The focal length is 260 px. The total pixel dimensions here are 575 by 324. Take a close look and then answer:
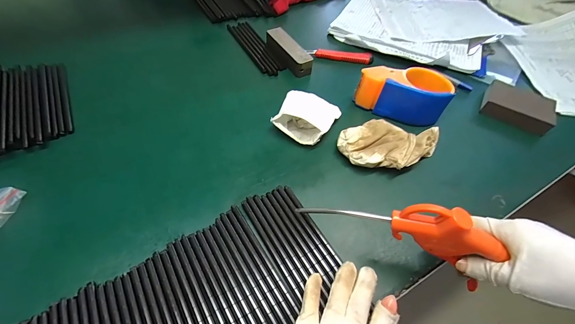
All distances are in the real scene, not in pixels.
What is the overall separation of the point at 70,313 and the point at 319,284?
23.7cm

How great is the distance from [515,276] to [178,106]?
46.4 cm

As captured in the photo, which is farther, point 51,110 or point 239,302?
point 51,110

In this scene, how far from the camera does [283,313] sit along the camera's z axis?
0.25 m

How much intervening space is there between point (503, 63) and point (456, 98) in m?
0.18

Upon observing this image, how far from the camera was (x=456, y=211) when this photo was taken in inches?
8.72

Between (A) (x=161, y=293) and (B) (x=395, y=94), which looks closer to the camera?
(A) (x=161, y=293)

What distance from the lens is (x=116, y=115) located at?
1.349 feet

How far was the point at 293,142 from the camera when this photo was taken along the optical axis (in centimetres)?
38.5

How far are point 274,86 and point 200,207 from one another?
0.26 m

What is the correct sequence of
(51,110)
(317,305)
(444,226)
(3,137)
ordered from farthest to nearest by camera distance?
(51,110), (3,137), (317,305), (444,226)

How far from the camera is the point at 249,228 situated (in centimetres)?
30.1

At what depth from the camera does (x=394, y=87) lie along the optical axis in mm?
388

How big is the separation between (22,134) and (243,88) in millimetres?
316

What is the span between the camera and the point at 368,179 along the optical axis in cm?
36.0

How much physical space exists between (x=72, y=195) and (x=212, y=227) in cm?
18.2

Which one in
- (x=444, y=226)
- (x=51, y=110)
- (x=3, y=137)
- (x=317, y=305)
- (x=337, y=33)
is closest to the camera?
(x=444, y=226)

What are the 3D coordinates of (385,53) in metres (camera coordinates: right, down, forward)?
(0.199, -0.220, 0.533)

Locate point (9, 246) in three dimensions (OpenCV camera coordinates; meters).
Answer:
(-0.296, 0.089, 0.279)

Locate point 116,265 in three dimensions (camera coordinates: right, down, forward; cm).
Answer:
(-17.8, 10.8, 27.4)

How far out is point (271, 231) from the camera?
0.30 m

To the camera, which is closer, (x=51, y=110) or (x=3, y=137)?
(x=3, y=137)

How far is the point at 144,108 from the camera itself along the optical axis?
0.43m
